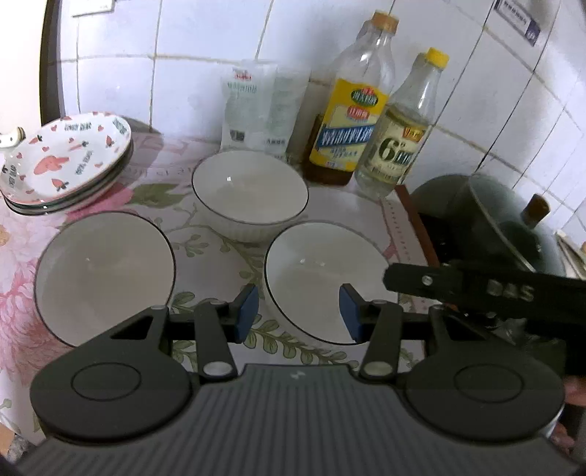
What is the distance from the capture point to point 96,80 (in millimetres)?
305

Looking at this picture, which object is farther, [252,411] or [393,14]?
[393,14]

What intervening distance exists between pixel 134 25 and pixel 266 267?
15.05 inches

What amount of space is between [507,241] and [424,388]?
1.081 ft

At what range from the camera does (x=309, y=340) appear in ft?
0.614

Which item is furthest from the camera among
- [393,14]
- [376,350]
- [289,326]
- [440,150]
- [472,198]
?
[440,150]

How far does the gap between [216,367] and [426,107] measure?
400 mm

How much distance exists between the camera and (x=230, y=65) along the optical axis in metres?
0.329

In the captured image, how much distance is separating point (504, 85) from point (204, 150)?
0.530 meters

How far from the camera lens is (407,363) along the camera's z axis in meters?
0.243

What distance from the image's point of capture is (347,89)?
12.05 inches

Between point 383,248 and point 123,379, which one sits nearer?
point 123,379

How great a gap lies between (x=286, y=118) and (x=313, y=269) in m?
0.217

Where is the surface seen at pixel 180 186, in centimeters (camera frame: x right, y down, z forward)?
(-14.6, -5.1, 32.3)

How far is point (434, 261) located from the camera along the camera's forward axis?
0.360m

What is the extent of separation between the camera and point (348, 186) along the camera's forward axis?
1.393 feet

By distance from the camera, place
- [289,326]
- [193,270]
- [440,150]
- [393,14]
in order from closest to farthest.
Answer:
1. [289,326]
2. [193,270]
3. [393,14]
4. [440,150]

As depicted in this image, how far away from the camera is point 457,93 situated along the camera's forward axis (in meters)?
0.356

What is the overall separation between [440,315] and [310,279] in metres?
0.180

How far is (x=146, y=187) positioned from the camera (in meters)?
0.306

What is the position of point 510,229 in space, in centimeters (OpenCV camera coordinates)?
(30.1, 0.2, 29.8)

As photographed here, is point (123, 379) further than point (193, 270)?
No

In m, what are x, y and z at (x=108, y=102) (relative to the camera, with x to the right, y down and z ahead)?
(-0.308, -0.206, 0.338)
